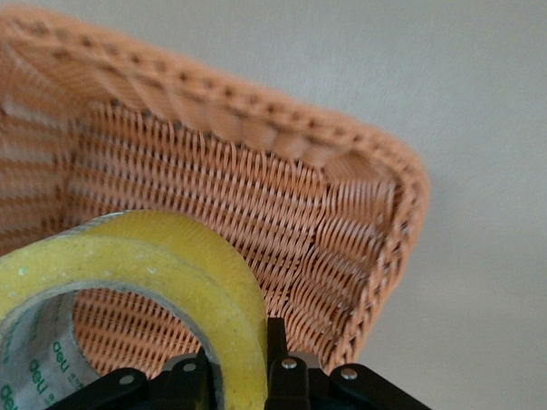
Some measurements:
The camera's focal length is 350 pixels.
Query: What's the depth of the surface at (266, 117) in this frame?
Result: 7.0 in.
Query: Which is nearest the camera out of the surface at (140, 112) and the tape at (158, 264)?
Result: The closer one is the tape at (158, 264).
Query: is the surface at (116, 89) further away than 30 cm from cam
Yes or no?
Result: No
